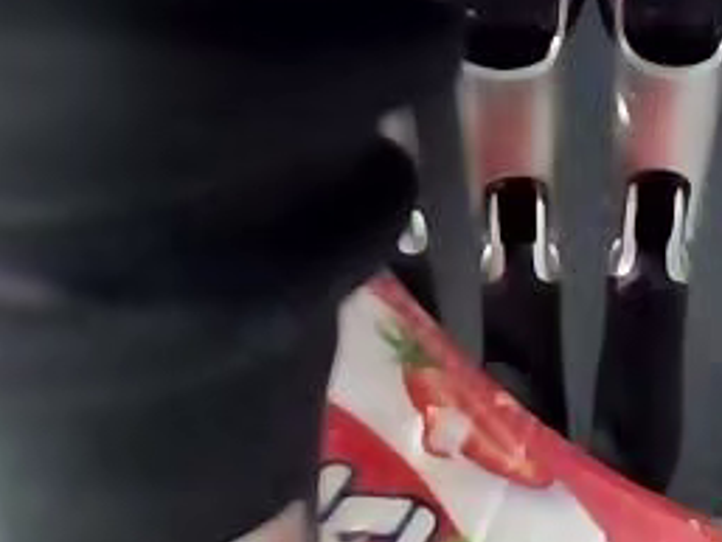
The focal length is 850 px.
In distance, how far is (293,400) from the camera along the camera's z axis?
0.07 metres

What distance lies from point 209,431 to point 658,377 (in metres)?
0.10

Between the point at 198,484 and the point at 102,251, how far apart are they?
0.02 metres

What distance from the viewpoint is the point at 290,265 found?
63 mm

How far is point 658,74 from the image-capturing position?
122mm

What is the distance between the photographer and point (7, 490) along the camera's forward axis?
6.8cm

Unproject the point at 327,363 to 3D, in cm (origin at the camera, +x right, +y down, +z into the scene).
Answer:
(-0.3, 0.8, 7.2)

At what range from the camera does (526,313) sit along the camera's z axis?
144 mm

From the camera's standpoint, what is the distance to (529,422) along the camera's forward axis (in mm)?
110

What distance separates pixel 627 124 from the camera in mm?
132

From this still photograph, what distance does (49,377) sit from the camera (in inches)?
2.42

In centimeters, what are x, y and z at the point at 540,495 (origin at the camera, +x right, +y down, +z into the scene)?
(2.2, 2.8, 10.2)

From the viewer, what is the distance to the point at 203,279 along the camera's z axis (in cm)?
6.1

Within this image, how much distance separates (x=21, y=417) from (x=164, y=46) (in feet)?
0.09

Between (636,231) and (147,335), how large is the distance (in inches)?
3.87

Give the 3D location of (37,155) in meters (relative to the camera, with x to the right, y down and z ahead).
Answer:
(-0.018, -0.006, 0.054)
